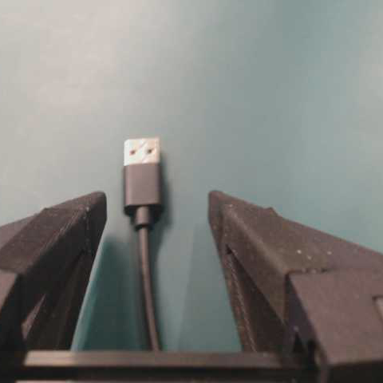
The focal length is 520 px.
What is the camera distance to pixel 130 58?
0.706 ft

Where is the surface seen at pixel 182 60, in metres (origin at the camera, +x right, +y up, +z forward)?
(-0.004, 0.053, 0.212)

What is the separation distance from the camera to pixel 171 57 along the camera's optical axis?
0.21 metres

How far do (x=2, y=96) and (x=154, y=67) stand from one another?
6.3cm

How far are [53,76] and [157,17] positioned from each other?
0.05 metres

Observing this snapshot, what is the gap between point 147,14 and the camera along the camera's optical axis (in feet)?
0.76

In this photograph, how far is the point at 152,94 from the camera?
202 mm

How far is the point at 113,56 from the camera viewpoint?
217 mm

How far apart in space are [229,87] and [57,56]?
76 mm

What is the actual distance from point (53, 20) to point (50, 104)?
0.181ft

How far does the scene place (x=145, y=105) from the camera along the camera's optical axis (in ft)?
0.65

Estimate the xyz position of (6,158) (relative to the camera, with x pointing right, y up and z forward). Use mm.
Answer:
(-68, 12, 188)

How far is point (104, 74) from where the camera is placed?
21.1 centimetres

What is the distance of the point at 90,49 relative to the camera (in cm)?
22.1

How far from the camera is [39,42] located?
227 millimetres

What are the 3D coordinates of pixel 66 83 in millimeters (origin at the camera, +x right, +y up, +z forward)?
(-51, 44, 210)

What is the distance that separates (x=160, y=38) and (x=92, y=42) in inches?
1.16

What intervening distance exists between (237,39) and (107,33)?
0.187ft
